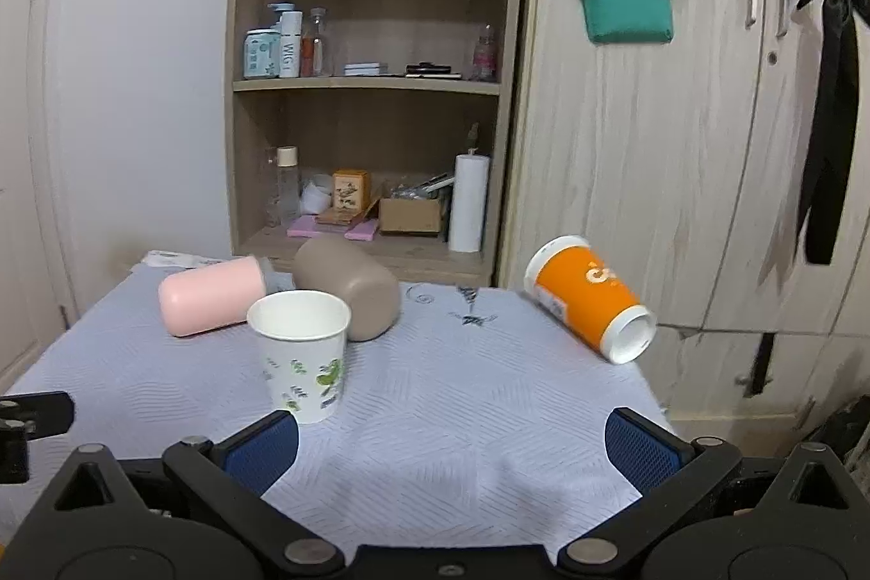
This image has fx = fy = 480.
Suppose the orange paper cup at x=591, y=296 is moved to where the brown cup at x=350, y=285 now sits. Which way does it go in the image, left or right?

Left.

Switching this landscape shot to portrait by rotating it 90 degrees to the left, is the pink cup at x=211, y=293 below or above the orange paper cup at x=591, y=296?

Below.

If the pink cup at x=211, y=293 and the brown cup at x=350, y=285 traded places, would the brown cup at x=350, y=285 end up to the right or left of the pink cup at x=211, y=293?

Left.

